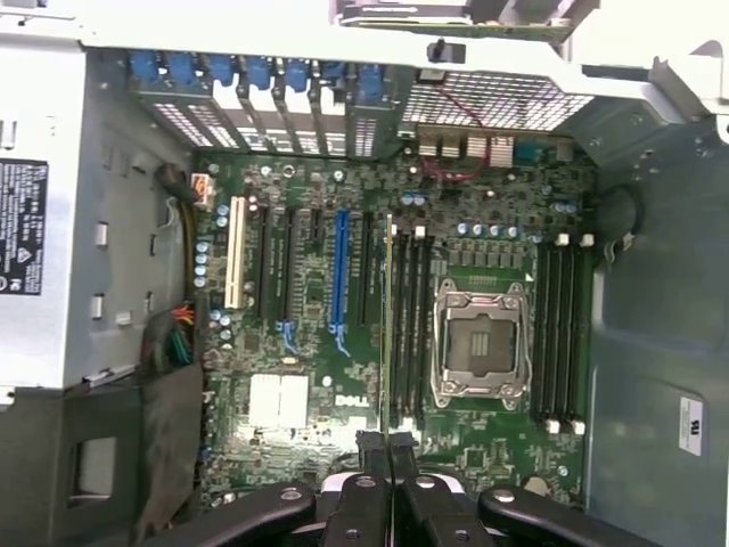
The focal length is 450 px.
1. Let me know the depth of pixel column 366, row 113. In centimetres, please. A rough figure will do.
26 cm.
2. Next, the distance between pixel column 711, row 339 and pixel column 366, row 113. In centimetres, please. A rough figure will do.
23 cm
3. What's the camera depth reading for pixel column 550, row 392, in centimetres? A rough figure will do.
Around 36 cm.
4. How far does the camera sit from pixel column 711, row 339, in centimetres? A rough figure will do.
I'd estimate 24 cm.
5. Estimate the camera's range to pixel column 510, row 437. In centimetres, please. A rough figure will do.
Roughly 36 cm.
